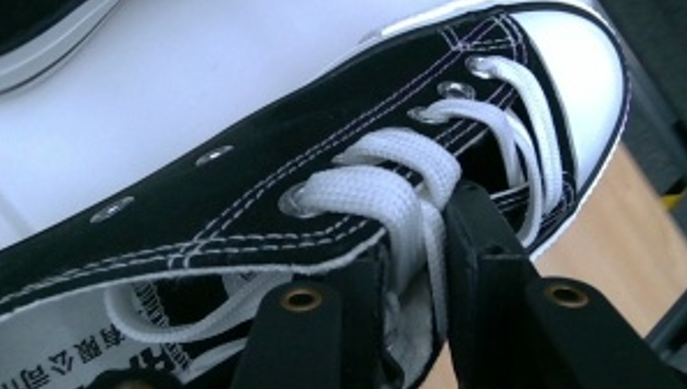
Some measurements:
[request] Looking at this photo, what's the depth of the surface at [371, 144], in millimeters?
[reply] ~98 millimeters
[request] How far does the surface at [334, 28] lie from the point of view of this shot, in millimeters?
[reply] ~365 millimeters
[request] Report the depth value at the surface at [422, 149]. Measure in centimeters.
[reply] ~9.7 centimeters
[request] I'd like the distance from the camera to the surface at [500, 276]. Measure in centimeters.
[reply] ~7.4 centimeters
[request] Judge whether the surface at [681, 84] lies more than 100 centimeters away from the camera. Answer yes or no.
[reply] Yes
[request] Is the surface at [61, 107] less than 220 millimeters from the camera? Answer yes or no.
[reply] No
